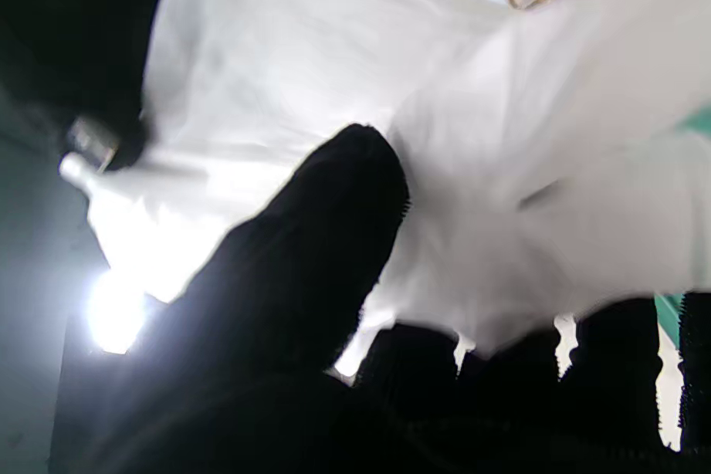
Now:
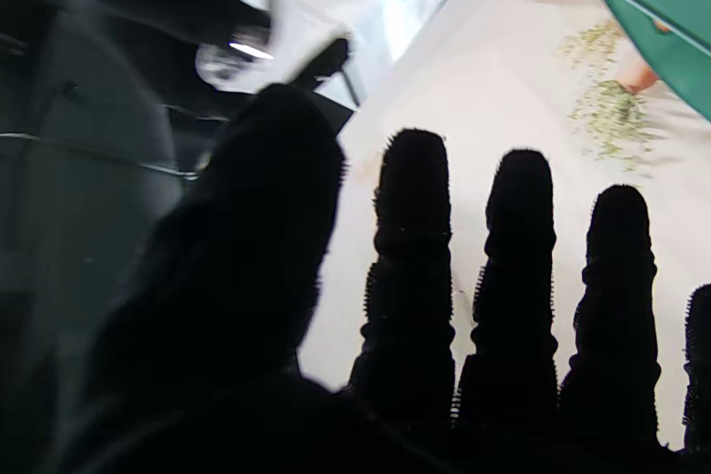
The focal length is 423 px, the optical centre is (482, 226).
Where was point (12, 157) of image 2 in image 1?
out of view
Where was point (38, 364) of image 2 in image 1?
out of view
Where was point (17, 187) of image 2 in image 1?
out of view
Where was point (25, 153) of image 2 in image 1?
out of view
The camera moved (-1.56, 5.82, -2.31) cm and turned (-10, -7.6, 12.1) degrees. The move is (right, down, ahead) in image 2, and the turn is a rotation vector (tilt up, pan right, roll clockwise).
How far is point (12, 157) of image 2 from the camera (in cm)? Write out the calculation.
Same point in image 1: out of view, so can't triangulate
Depth ≈ 226.8 cm
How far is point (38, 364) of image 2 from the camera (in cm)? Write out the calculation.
Same point in image 1: out of view, so can't triangulate
Depth ≈ 198.7 cm
